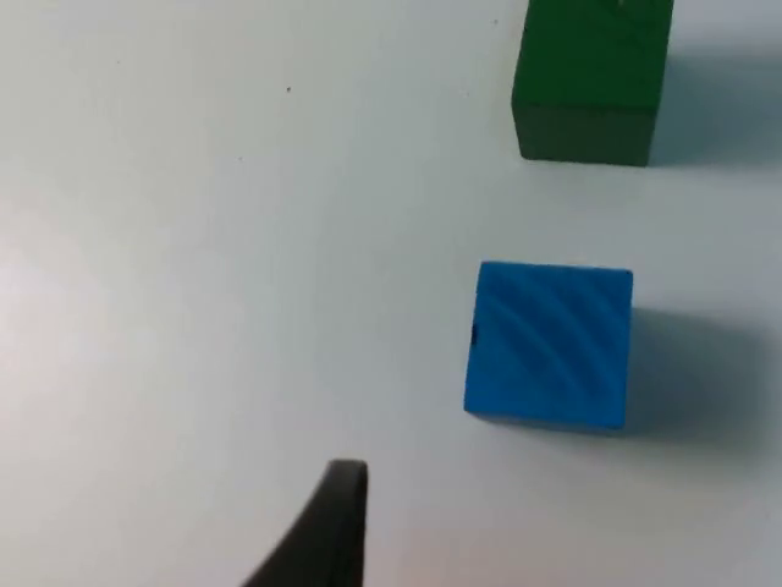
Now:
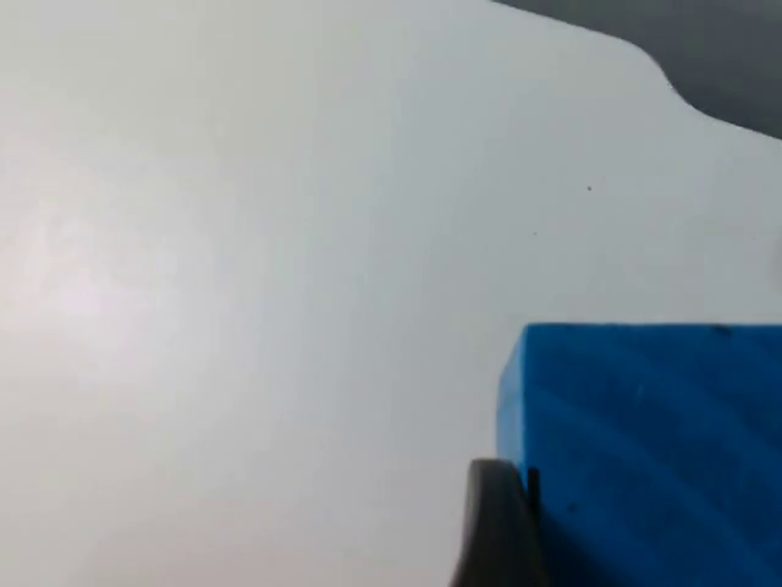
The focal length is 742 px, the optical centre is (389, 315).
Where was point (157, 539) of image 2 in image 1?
out of view
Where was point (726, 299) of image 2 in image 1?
[446, 173]
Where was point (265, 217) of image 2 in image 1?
out of view
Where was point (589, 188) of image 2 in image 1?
[278, 90]
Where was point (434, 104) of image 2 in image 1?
[91, 43]
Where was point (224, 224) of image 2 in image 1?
out of view
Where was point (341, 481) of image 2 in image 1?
[82, 512]
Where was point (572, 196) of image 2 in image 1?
[261, 105]
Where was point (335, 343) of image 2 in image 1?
[43, 356]
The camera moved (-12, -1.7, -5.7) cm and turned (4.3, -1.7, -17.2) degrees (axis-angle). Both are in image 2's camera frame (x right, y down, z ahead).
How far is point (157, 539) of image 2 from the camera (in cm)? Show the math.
Same point in image 1: out of view, so can't triangulate
Depth by eye ≈ 38.3 cm
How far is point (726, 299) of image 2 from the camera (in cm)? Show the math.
Same point in image 1: (446, 173)
Lens distortion: small
Corrected for the turn = (446, 173) rotated by (-4.3, 1.7, 17.2) degrees = (498, 255)
Shift in x = 498 - 726 = -228 px
Pixels from centre = 498 - 389 = 109 px
Depth = (focal length · move right - pixels from centre · move ahead) / shift = (742 · (-12) - 109 · (-5.7)) / (-228) = (-8904 - (-621.3)) / (-228) = -8282.7 / (-228) = 36.3 cm
